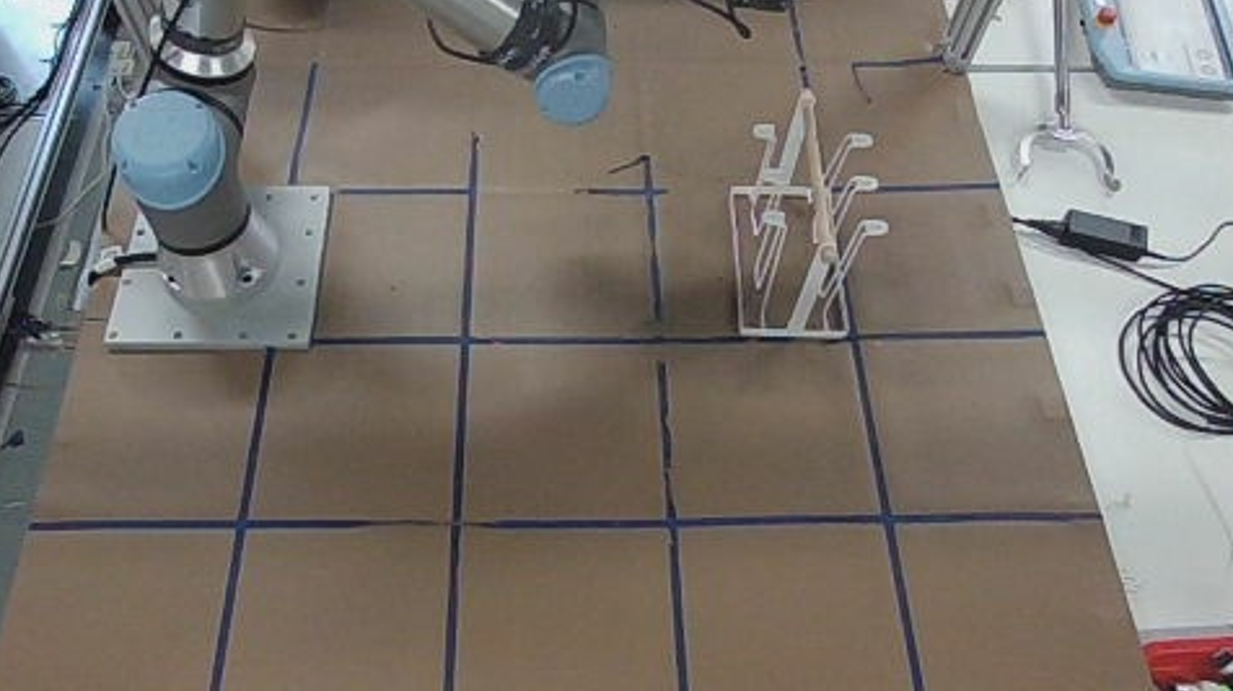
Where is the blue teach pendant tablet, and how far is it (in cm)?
(1164, 29), 152.0 cm
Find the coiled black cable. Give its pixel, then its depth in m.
(1208, 358), 1.237 m
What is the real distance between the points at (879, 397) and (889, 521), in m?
0.159
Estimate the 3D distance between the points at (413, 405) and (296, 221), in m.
0.319
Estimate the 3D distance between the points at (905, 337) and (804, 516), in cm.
28.2
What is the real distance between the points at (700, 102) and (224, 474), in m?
0.833
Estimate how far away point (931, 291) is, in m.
1.212
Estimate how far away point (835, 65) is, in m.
1.406
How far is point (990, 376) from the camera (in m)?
1.147
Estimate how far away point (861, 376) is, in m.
1.149
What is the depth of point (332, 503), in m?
1.077
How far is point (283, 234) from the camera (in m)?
1.236
